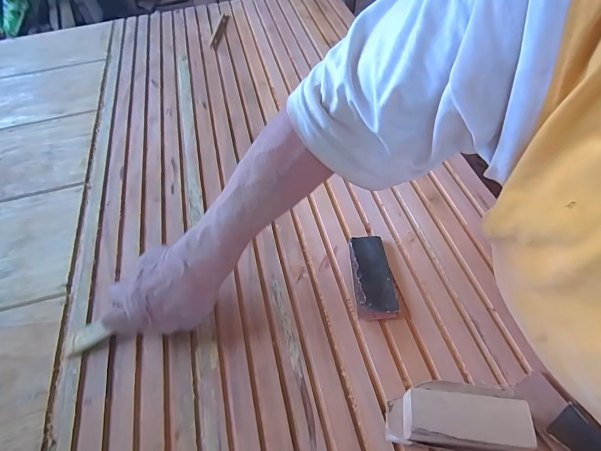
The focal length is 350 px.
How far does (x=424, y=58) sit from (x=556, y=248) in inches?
6.21

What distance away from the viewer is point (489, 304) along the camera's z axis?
42.7cm

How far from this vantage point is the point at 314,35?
848mm

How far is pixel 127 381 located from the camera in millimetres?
412

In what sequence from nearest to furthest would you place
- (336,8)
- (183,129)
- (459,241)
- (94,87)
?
(459,241)
(183,129)
(94,87)
(336,8)

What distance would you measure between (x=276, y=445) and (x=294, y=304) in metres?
0.155

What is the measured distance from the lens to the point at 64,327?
45.5cm

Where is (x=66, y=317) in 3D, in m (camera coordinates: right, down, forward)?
(-0.303, 0.120, 0.464)

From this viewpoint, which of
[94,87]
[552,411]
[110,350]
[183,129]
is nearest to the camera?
[552,411]

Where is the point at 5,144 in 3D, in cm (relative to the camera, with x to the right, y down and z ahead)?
(-57.2, -15.6, 69.6)

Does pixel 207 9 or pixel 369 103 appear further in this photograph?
pixel 207 9

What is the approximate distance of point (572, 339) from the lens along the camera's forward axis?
0.885 feet

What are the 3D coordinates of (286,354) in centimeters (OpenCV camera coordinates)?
(-1.6, 15.0, 41.0)

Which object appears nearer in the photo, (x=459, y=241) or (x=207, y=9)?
(x=459, y=241)

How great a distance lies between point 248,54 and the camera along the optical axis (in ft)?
2.738

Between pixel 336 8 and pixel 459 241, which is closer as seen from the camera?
pixel 459 241

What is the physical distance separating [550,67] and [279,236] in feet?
1.203

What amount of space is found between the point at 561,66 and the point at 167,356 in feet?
1.464

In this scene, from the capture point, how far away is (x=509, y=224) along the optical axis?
0.295 metres

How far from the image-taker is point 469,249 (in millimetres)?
473

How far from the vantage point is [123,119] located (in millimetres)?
717

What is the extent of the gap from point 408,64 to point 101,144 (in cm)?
62.5

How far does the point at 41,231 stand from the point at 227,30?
2.150 feet
